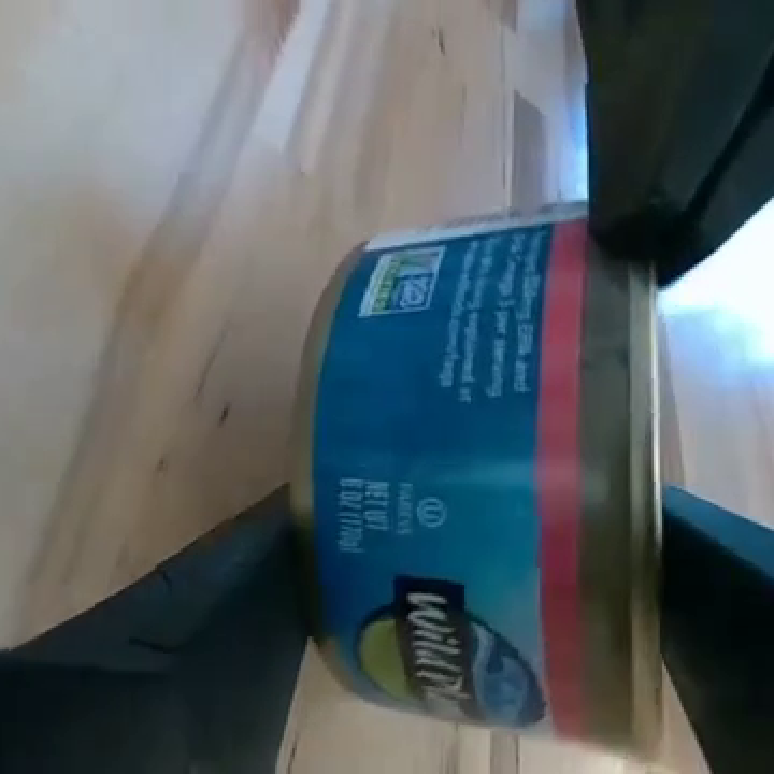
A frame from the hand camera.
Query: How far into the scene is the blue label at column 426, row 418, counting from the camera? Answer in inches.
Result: Roughly 3.2 inches.
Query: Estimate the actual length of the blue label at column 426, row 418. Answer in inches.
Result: Roughly 2.5 inches.
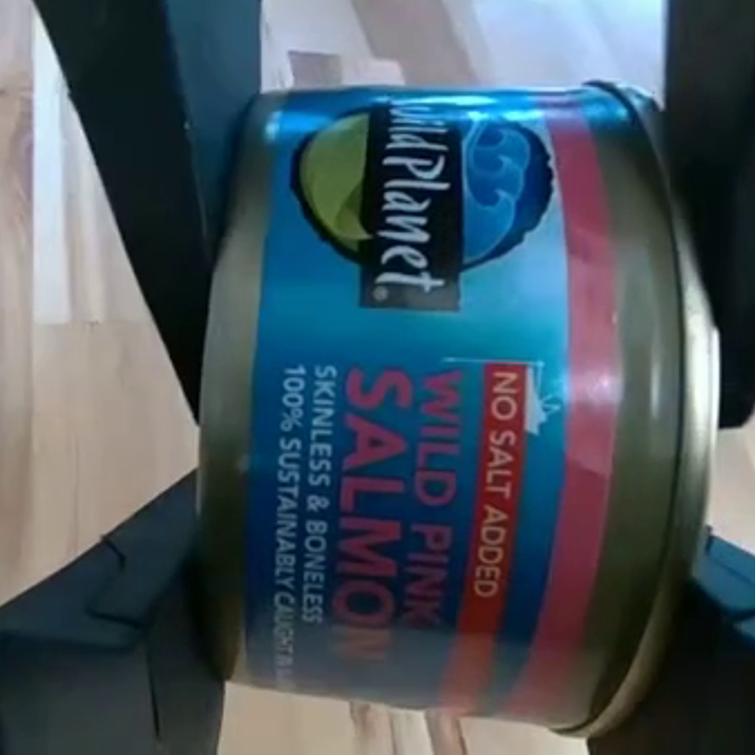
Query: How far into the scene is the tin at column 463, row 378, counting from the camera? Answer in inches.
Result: Roughly 2.5 inches.
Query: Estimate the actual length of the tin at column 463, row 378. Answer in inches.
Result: Roughly 2.6 inches.
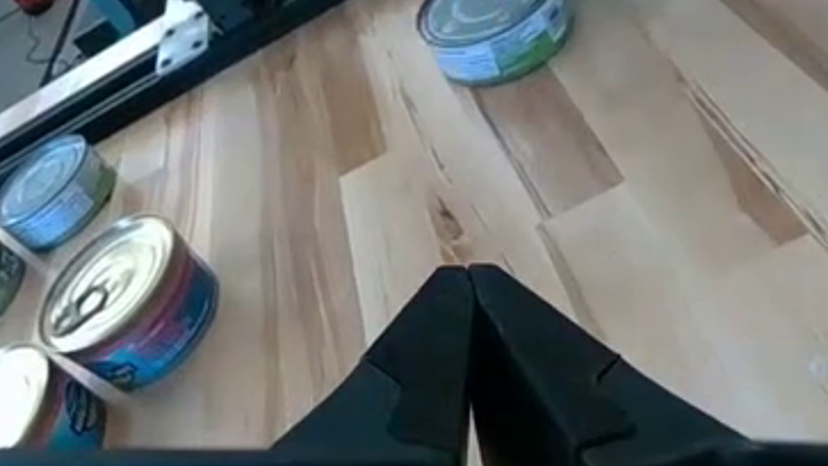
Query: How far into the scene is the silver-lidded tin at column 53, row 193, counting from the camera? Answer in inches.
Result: Roughly 19.9 inches.
